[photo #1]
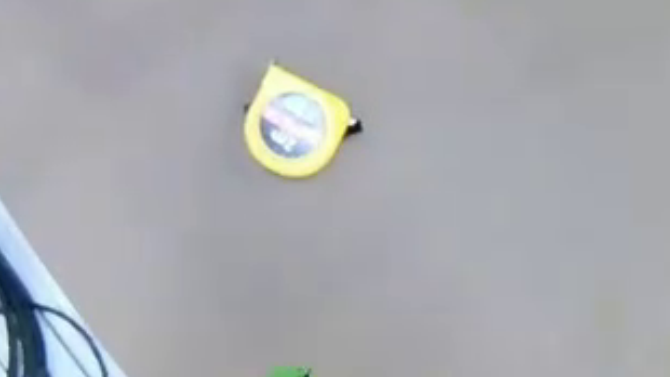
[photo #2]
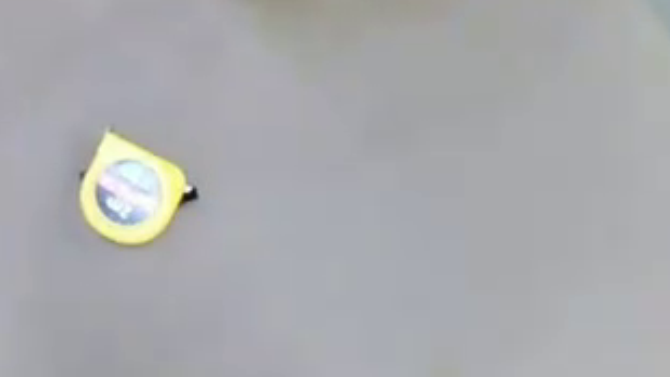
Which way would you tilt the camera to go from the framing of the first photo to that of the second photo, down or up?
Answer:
up
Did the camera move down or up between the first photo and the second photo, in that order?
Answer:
up
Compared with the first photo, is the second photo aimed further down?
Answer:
no
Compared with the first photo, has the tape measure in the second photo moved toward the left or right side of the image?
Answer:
left
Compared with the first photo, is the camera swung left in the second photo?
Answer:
no
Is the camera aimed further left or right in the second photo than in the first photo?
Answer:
right
